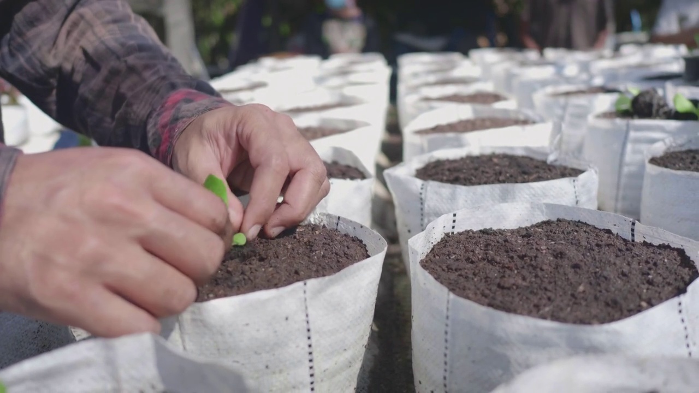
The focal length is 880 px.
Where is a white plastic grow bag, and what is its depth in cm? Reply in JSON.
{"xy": [455, 198], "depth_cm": 103.0}
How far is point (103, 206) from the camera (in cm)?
65.6
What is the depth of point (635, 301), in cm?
75.8
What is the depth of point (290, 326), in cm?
76.0
